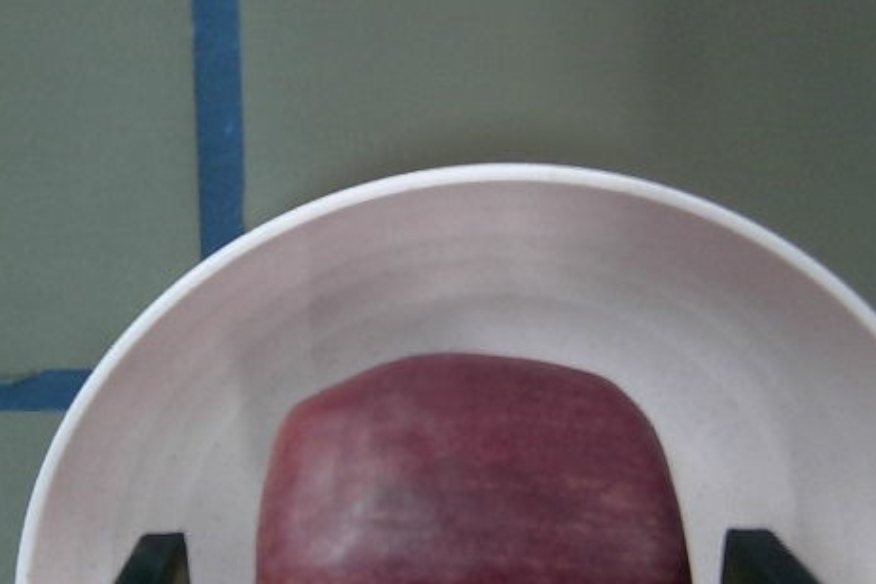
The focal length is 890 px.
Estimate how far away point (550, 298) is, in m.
0.185
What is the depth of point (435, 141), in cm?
18.8
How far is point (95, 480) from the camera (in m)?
0.184
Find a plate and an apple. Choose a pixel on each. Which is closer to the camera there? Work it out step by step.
Plate: pixel (526, 253), depth: about 17.8 cm
Apple: pixel (480, 573), depth: about 12.0 cm
Compare the depths: 12.0 < 17.8
Answer: apple
